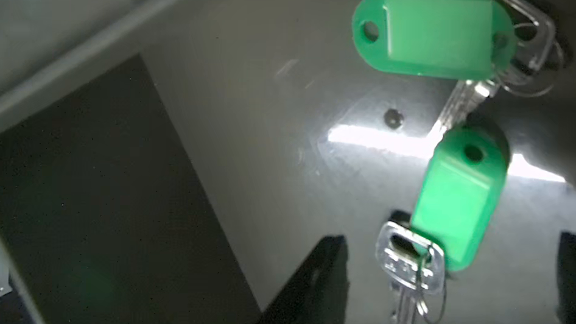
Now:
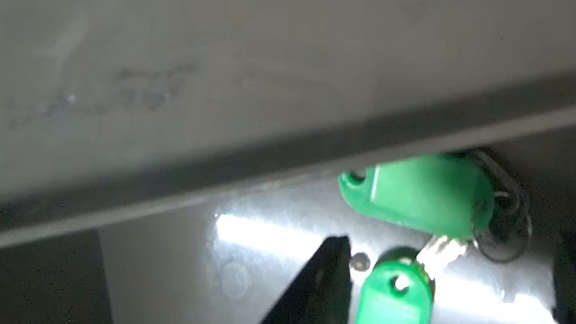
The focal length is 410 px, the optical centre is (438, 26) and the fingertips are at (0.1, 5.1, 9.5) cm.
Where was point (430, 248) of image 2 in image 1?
[459, 94]
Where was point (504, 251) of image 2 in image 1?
[533, 87]
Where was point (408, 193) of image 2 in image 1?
[423, 40]
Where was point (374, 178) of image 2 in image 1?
[388, 32]
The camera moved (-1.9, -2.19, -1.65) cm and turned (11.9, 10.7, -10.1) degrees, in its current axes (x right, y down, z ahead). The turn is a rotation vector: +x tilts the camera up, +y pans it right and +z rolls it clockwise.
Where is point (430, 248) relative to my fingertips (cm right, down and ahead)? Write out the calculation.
Same point in image 1: (459, 94)
Lens distortion: small
With the camera's turn undone = (459, 94) rotated by (-11.9, -10.7, 10.1) degrees = (360, 183)
Shift in x = 360 − 430 = -70 px
Pixels from centre = 360 − 438 = -78 px
Depth = (focal length × move right − pixels from centre × move ahead) / shift = (410 × (-1.9) − (-78) × (-1.65)) / (-70) = (-779 − 128.7) / (-70) = -907.7 / (-70) = 13.0 cm
Right of the camera ≈ -0.3 cm
Down from the camera ≈ 6.6 cm
From the fingertips = (right, down, depth) − fingertips = (-0.3, 6.6, 13.0) − (0.1, 5.1, 9.5) = (-0.4, 1.5, 3.5) cm
Between the fingers? no
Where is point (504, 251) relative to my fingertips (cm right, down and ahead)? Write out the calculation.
Same point in image 1: (533, 87)
Lens distortion: small
With the camera's turn undone = (533, 87) rotated by (-11.9, -10.7, 10.1) degrees = (438, 185)
Shift in x = 438 − 504 = -66 px
Pixels from centre = 438 − 438 = 0 px
Depth = (focal length × move right − pixels from centre × move ahead) / shift = (410 × (-1.9) − 0 × (-1.65)) / (-66) = (-779 − 0) / (-66) = -779 / (-66) = 11.8 cm
Right of the camera ≈ 1.9 cm
Down from the camera ≈ 6.1 cm
From the fingertips = (right, down, depth) − fingertips = (1.9, 6.1, 11.8) − (0.1, 5.1, 9.5) = (1.8, 1.0, 2.3) cm
Between the fingers? no
